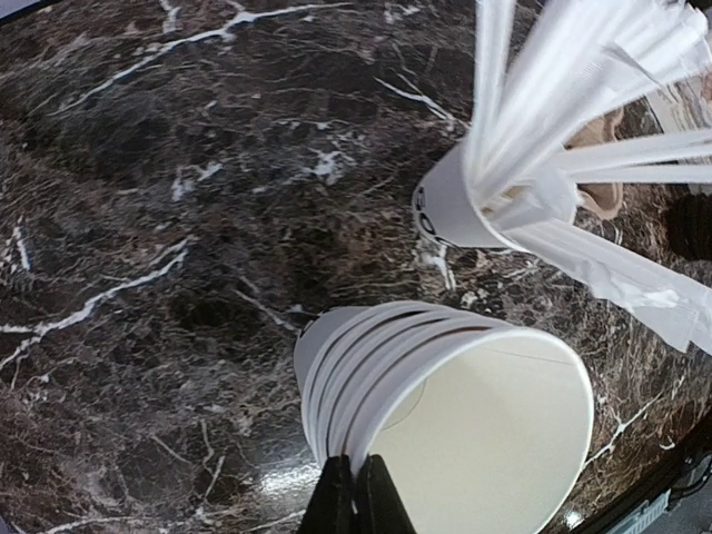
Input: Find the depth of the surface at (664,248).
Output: The depth is 38.5 centimetres.
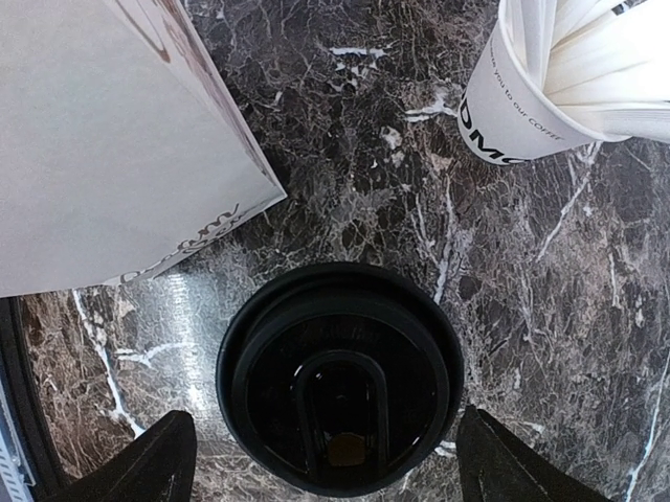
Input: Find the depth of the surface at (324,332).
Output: The depth is 11.1 centimetres.
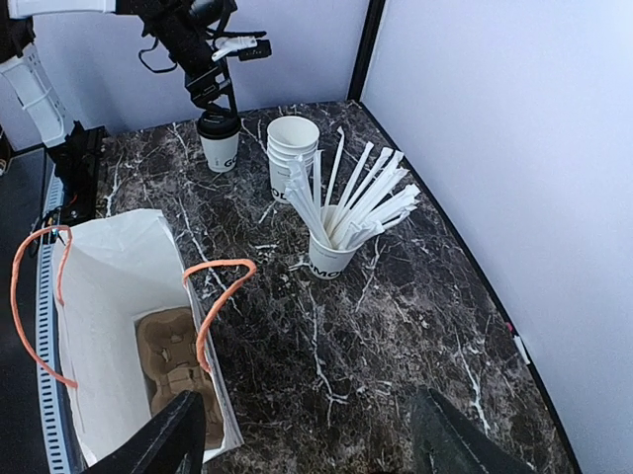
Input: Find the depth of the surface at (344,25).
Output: The depth is 77.3 centimetres.
